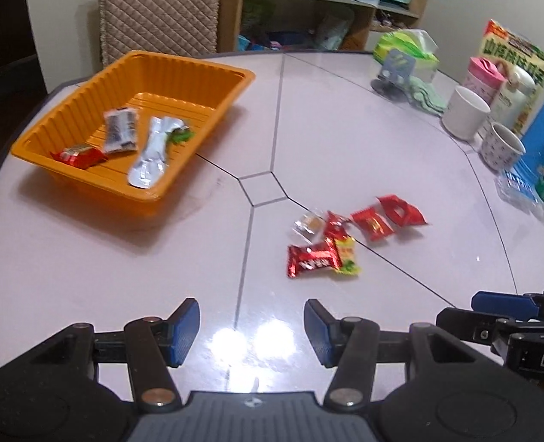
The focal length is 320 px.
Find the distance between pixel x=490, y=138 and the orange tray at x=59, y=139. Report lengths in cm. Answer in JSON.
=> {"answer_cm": 69.9}
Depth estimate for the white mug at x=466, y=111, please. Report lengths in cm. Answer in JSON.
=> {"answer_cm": 50.0}
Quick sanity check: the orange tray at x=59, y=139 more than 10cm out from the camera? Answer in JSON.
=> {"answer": true}
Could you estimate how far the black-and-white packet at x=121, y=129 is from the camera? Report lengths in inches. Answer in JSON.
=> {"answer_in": 14.5}
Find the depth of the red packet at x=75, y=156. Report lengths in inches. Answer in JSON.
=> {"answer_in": 12.5}
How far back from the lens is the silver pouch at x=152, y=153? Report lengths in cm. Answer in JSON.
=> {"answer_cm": 35.1}
